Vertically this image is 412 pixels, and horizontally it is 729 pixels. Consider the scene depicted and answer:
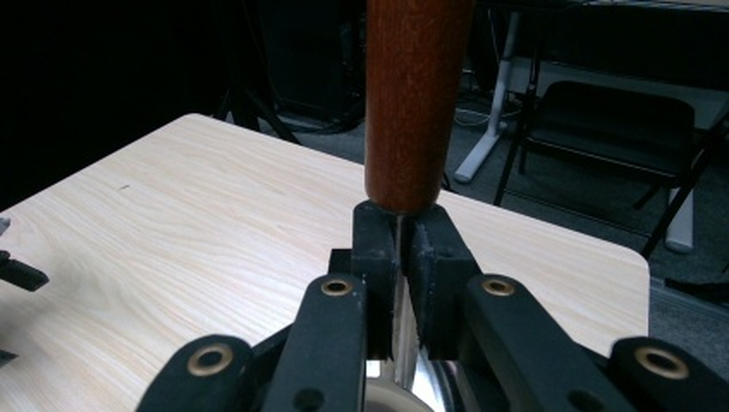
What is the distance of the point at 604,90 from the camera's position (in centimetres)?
114.6

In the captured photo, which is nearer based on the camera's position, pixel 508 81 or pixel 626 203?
pixel 626 203

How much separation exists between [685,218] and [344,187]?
4.241 feet

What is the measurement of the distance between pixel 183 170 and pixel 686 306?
1343 mm

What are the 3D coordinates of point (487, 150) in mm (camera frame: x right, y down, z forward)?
(542, -243, 1638)

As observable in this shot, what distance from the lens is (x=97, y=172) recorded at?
1.983 ft

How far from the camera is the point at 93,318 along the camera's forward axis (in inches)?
15.80

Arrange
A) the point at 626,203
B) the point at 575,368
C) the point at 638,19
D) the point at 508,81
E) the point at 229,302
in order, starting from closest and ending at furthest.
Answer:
the point at 575,368 → the point at 229,302 → the point at 638,19 → the point at 626,203 → the point at 508,81

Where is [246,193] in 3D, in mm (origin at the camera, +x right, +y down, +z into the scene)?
(-171, -18, 546)

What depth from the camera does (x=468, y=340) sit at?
0.075 meters

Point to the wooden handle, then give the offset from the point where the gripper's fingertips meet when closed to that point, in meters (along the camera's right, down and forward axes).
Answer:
[413, 95], offset (0.001, -0.029, -0.038)

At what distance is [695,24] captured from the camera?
0.764 m

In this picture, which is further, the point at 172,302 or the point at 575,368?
the point at 172,302

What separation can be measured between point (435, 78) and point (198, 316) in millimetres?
402

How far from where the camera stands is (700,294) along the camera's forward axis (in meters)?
1.055

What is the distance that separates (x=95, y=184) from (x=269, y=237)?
325 millimetres

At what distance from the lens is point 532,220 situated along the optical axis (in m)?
0.478

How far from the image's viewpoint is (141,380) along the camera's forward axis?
0.349 metres
